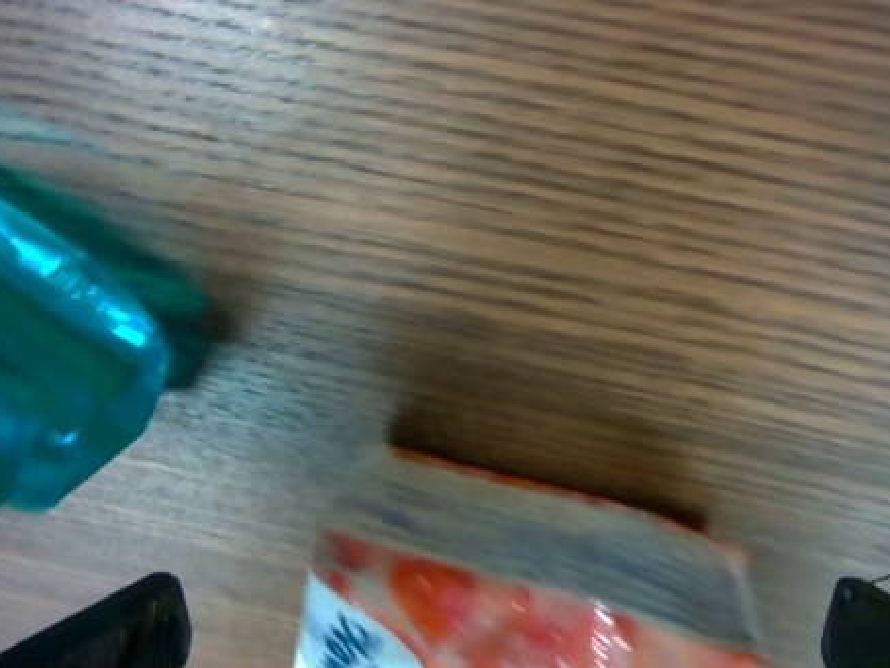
left or right the bottle at (15,354)	left
